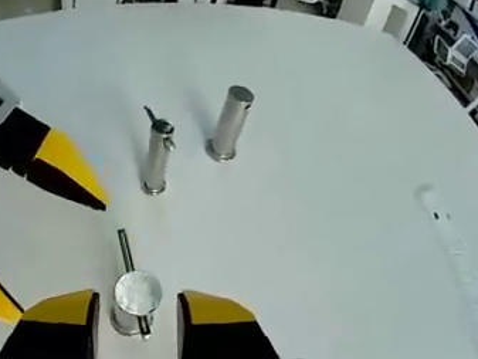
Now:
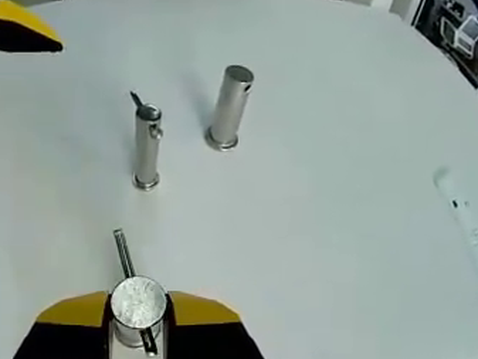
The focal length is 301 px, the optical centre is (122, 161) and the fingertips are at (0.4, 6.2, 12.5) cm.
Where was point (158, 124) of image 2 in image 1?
[170, 137]
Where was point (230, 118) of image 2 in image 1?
[230, 133]
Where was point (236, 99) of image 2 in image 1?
[236, 117]
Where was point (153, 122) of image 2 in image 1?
[167, 135]
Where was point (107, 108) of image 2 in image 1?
[115, 117]
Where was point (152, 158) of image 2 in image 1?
[161, 166]
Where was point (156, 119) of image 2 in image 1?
[169, 133]
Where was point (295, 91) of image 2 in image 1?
[291, 108]
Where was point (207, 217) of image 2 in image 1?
[207, 221]
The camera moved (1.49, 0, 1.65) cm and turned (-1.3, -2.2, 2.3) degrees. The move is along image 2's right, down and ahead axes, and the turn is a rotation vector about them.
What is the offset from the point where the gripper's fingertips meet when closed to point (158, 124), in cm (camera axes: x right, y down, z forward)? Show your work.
Match in image 1: (170, 137)
Lens distortion: small
With the camera's turn undone = (170, 137) rotated by (1.3, 2.2, -2.3) degrees = (181, 128)
Parallax in x = 181 − 158 = 23 px
Pixels from centre = 181 − 122 = 59 px
Depth = (focal length × move right − pixels from centre × move ahead) / parallax = (301 × 1.49 − 59 × 1.65) / 23 = (448.49 − 97.35) / 23 = 351.14 / 23 = 15.3 cm
Right of the camera = (x − centre x) × depth / focal length = (158 − 122) × 15.3 / 301 = 1.8 cm
Down from the camera = (y − centre y) × depth / focal length = (124 − 161) × 15.3 / 301 = -1.9 cm
Offset = (right, down, depth) − fingertips = (1.8, -1.9, 15.3) − (0.4, 6.2, 12.5) = (1.4, -8.1, 2.8) cm
Is that point where the fingertips would close? no
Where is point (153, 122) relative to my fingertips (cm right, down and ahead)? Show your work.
Match in image 1: (167, 135)
Lens distortion: small
With the camera's turn undone = (167, 135) rotated by (1.3, 2.2, -2.3) degrees = (178, 126)
Parallax in x = 178 − 153 = 25 px
Pixels from centre = 178 − 122 = 56 px
Depth = (focal length × move right − pixels from centre × move ahead) / parallax = (301 × 1.49 − 56 × 1.65) / 25 = (448.49 − 92.4) / 25 = 356.09 / 25 = 14.2 cm
Right of the camera = (x − centre x) × depth / focal length = (153 − 122) × 14.2 / 301 = 1.5 cm
Down from the camera = (y − centre y) × depth / focal length = (122 − 161) × 14.2 / 301 = -1.8 cm
Offset = (right, down, depth) − fingertips = (1.5, -1.8, 14.2) − (0.4, 6.2, 12.5) = (1.1, -8.0, 1.7) cm
Is that point where the fingertips would close? no
